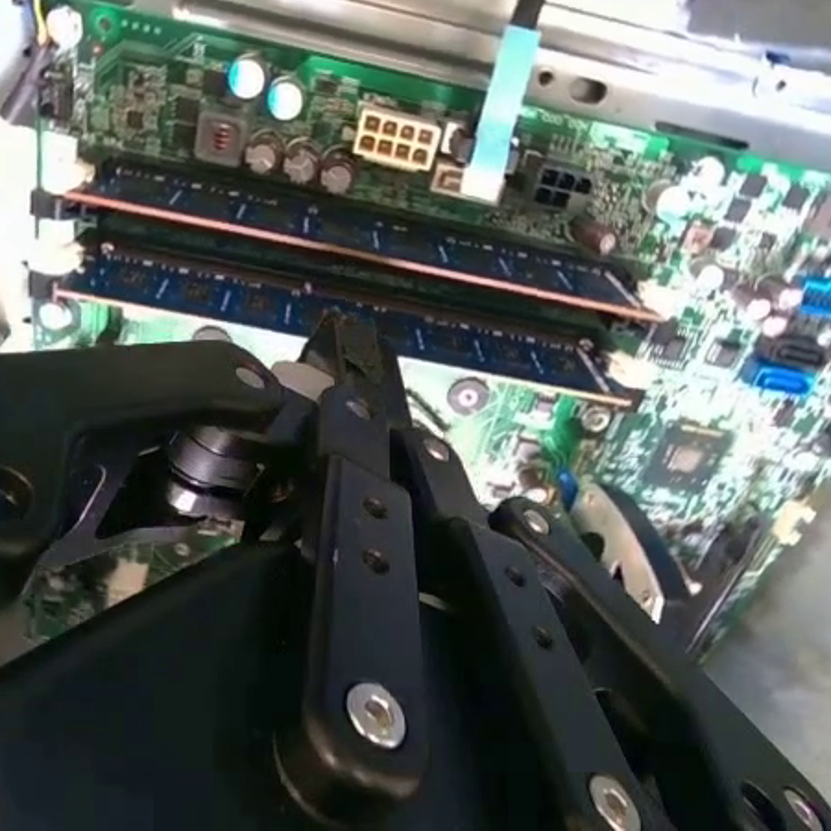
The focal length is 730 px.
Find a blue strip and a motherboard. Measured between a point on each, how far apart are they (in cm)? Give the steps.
Blue strip: at (484, 174), depth ~ 16.0 cm
Motherboard: at (575, 331), depth ~ 19.6 cm
Difference in the image plane ~ 4.5 cm
Depth difference = 19.6 - 16.0 = 3.6 cm
Distance = sqrt(difference in the image plane**2 + depth difference**2) = sqrt(4.5**2 + 3.6**2) = 5.8 cm
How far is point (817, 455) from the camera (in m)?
0.220
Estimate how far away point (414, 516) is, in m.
0.107
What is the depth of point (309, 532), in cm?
8.6
